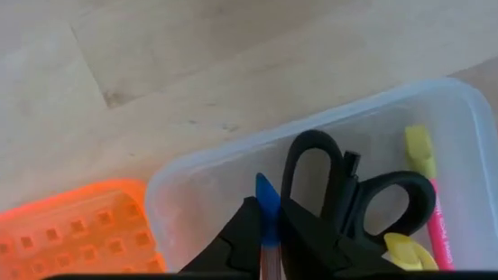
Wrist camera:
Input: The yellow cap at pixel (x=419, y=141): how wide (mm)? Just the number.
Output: 11
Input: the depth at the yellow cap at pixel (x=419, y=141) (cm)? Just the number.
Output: 12.6
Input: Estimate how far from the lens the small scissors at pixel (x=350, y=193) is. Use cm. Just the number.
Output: 12.3
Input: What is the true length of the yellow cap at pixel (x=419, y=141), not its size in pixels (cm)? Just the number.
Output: 2.1
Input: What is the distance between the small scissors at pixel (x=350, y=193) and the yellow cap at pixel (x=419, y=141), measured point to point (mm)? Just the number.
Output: 38
